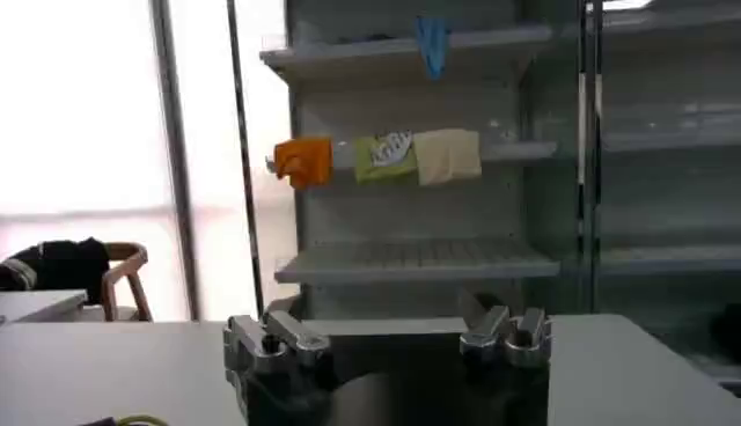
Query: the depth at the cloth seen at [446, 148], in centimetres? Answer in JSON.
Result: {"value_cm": 115.6}
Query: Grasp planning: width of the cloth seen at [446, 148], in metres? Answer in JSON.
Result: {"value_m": 0.186}
